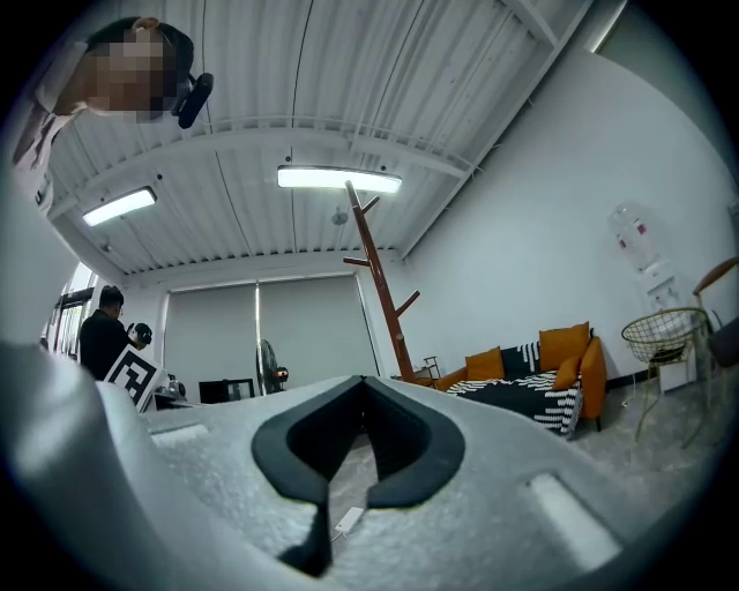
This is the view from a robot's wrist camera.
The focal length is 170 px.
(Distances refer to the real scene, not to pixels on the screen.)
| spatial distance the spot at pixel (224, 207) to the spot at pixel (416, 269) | 10 ft |
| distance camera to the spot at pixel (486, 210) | 6 ft |
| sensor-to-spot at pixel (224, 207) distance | 5 ft |
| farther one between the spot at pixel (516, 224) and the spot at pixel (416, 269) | the spot at pixel (416, 269) |
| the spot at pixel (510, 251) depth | 5 ft |
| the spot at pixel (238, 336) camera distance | 7 ft |
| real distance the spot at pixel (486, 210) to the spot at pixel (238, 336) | 12 ft |
